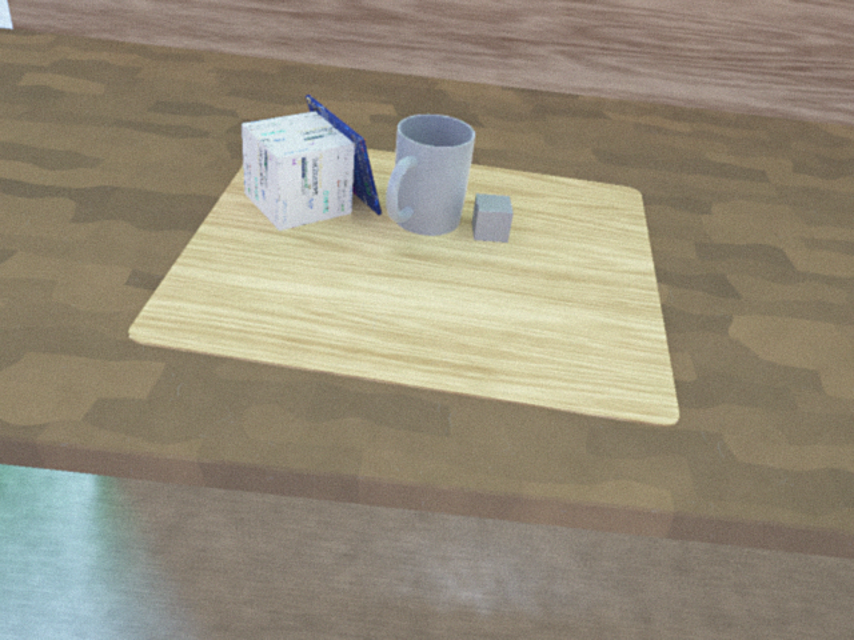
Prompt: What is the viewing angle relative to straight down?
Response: 53 deg

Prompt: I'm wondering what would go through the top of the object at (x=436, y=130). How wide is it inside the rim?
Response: 6.6 cm

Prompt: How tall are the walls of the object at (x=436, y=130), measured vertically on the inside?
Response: 8.9 cm

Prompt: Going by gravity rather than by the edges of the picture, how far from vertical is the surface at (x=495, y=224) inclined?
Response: 0 deg

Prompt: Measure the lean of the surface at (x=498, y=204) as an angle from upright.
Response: 89 deg

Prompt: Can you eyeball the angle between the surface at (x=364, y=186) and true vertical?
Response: 16 deg

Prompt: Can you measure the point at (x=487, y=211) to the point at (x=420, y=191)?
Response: 6.4 cm

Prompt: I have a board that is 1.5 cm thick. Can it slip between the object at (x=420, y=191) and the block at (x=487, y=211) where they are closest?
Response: no

